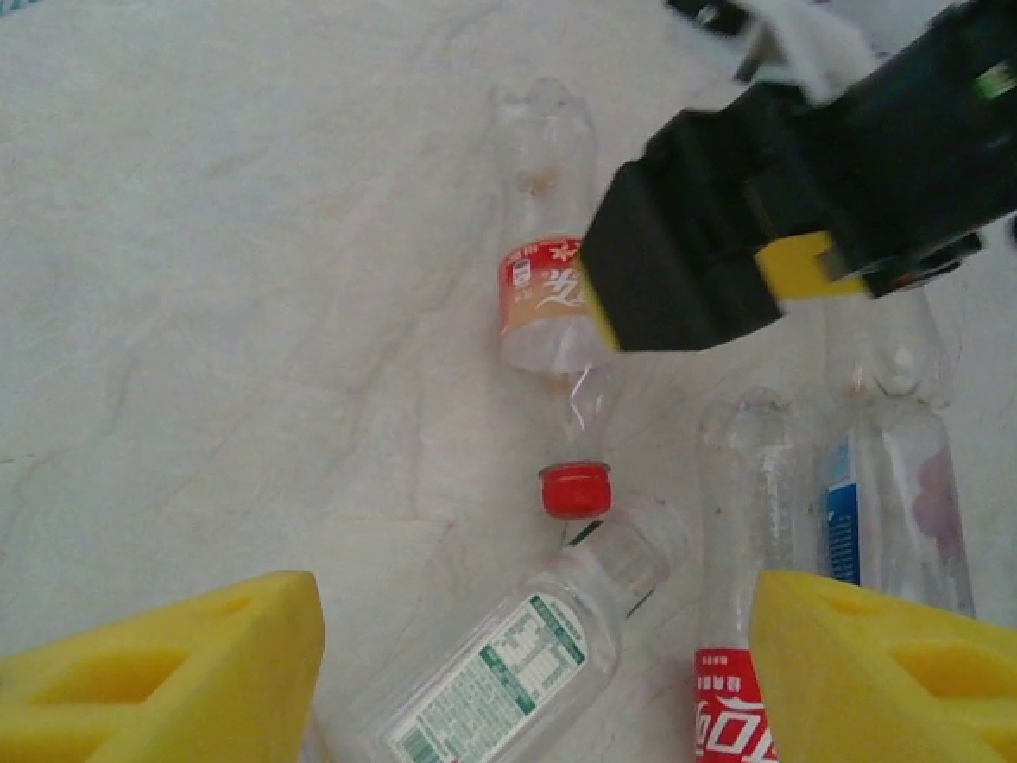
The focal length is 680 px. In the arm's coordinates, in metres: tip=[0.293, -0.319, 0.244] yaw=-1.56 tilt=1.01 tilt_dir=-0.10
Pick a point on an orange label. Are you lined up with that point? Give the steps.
Orange label: at (537, 275)
Spot straight below the gripper: (455, 698)
Offset right in the image ~ 0.030 m
Offset up in the image ~ 0.179 m
Image right, in the arm's axes = (cos(yaw), sin(yaw)) = (cos(-1.56), sin(-1.56)) = (0.011, -1.000)
Image up, in the arm's axes = (-sin(yaw), cos(yaw)) = (1.000, 0.011)
Move = offset right * image right + offset up * image up = 0.030 * (0.011, -1.000) + 0.179 * (1.000, 0.011) = (0.179, -0.028) m
New position = tip + move = (0.293, -0.319) + (0.179, -0.028) = (0.472, -0.347) m
Distance to move = sqrt(0.179**2 + (-0.028)**2) = 0.181 m
Lined up (within 0.02 m)? 0.181 >= 0.02, so no
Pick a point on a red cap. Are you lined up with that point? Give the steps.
Red cap: at (577, 487)
Spot straight below the gripper: (455, 698)
Offset right in the image ~ 0.050 m
Offset up in the image ~ 0.083 m
Image right, in the arm's axes = (cos(yaw), sin(yaw)) = (cos(-1.56), sin(-1.56)) = (0.011, -1.000)
Image up, in the arm's axes = (-sin(yaw), cos(yaw)) = (1.000, 0.011)
Move = offset right * image right + offset up * image up = 0.050 * (0.011, -1.000) + 0.083 * (1.000, 0.011) = (0.084, -0.049) m
New position = tip + move = (0.293, -0.319) + (0.084, -0.049) = (0.377, -0.368) m
Distance to move = sqrt(0.084**2 + (-0.049)**2) = 0.097 m
Lined up (within 0.02 m)? 0.097 >= 0.02, so no
